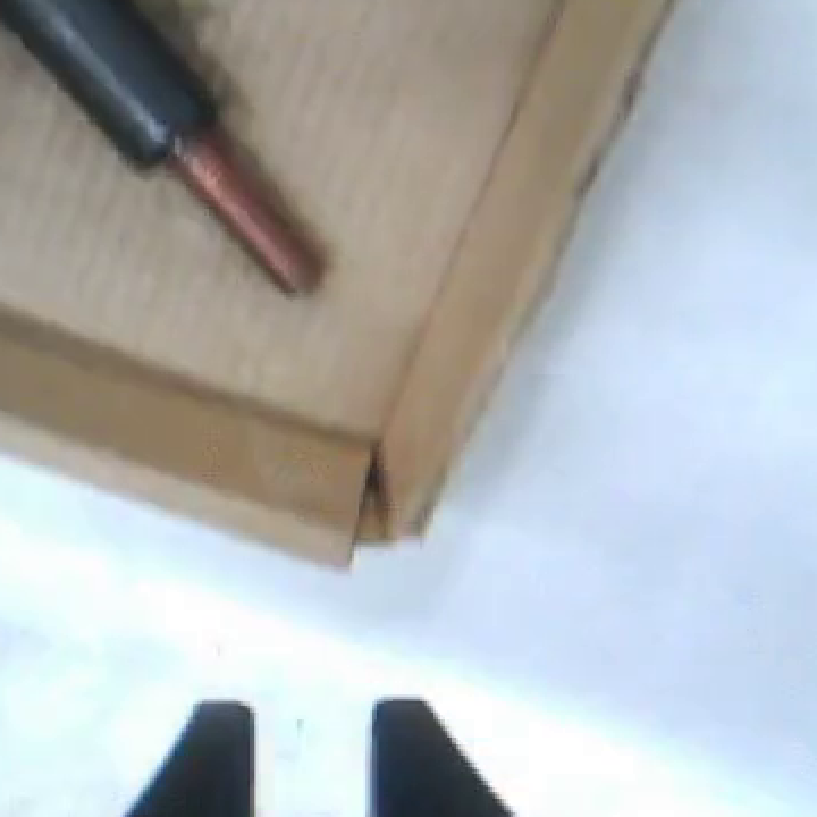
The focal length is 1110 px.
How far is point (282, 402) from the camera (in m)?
0.196
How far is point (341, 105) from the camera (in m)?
0.187
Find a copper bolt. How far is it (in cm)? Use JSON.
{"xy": [207, 166], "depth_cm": 18.1}
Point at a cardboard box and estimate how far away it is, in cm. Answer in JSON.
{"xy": [35, 298], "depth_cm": 19.6}
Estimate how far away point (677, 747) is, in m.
0.206
